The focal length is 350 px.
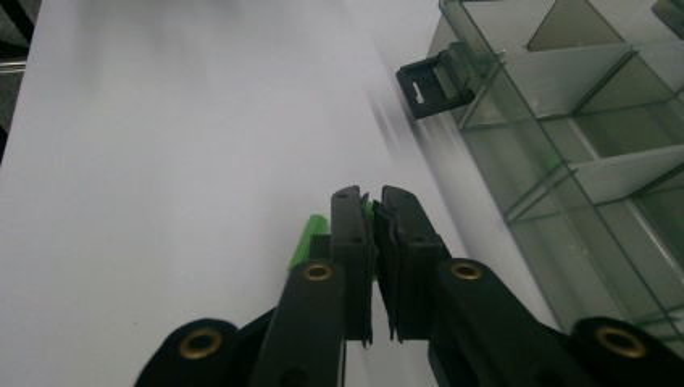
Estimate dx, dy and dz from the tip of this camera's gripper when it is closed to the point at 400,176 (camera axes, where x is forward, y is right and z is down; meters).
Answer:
(0.038, 0.017, -0.014)

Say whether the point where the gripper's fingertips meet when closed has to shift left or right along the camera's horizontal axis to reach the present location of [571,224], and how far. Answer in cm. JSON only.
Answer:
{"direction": "right", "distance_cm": 6.3}

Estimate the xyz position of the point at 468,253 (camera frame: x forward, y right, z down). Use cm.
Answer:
(13.6, 5.0, 2.4)

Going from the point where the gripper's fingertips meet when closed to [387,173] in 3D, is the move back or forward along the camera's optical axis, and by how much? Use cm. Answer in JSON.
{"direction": "forward", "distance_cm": 3.9}

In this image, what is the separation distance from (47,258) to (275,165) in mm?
85

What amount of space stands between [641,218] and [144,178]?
0.21 metres

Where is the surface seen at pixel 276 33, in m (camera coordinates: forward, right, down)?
(0.189, -0.035, -0.087)

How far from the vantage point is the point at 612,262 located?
0.10 meters

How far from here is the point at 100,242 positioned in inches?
4.88

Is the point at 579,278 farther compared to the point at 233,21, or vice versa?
the point at 233,21

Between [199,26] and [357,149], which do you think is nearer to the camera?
[357,149]

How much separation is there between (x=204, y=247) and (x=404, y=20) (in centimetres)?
16.9

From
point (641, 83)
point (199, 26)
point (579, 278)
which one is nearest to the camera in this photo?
point (579, 278)

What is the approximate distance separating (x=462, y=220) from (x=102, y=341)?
134mm

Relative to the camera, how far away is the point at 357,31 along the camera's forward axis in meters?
0.20

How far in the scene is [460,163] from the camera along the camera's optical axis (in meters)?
0.16

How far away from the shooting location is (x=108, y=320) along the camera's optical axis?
0.11 metres

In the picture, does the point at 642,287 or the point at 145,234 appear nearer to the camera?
the point at 642,287

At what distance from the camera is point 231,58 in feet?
0.58

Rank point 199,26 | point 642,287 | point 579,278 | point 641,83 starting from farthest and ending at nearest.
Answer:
point 199,26 → point 641,83 → point 579,278 → point 642,287

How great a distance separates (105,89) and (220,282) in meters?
0.11

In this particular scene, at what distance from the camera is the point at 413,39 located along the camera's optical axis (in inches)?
7.78

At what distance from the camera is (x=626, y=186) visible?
5.49 inches

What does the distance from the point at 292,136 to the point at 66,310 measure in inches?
4.00

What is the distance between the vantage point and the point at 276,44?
0.18 metres

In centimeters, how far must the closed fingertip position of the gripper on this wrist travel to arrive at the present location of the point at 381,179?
4.0

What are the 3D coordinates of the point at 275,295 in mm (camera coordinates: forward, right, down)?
(121, -23, 35)
